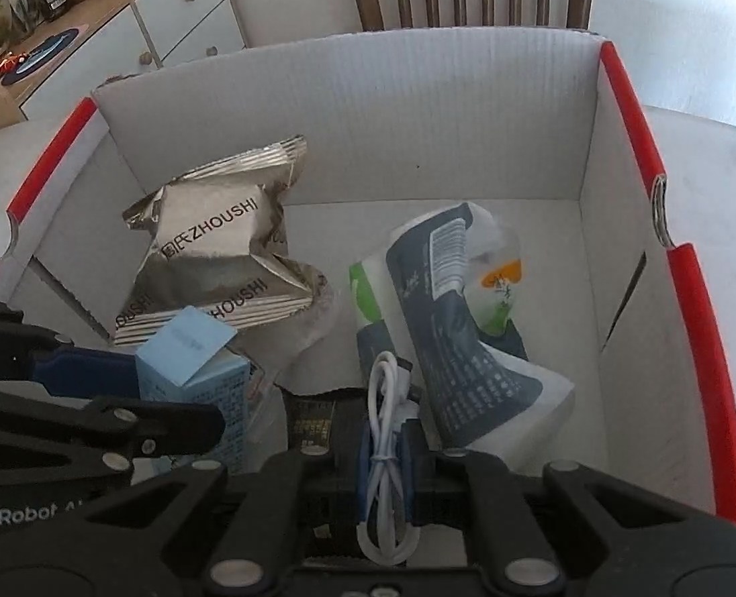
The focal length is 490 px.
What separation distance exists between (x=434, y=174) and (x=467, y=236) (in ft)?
0.322

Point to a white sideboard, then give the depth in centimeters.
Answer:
(150, 16), 70.2 centimeters

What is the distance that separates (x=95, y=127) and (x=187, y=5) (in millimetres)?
740

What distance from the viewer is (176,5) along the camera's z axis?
29.91 inches

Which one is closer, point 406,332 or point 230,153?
point 406,332

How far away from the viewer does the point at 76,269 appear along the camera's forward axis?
23.9 centimetres

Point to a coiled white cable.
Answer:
(385, 459)

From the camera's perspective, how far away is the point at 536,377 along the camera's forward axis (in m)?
0.156

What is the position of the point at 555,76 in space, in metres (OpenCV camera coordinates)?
(0.086, -0.104, 0.205)

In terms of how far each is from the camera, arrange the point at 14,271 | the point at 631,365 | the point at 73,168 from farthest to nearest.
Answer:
the point at 73,168
the point at 14,271
the point at 631,365

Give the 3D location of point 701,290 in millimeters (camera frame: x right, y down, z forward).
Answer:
(90, -3, 114)

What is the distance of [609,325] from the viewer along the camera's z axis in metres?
0.201

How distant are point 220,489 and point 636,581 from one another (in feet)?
0.229

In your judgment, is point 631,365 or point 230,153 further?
point 230,153

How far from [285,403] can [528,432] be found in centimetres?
11.6

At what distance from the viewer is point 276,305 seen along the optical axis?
194 mm

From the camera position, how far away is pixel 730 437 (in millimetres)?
92

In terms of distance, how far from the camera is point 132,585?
4.9 centimetres

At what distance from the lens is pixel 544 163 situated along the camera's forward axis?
0.824 ft
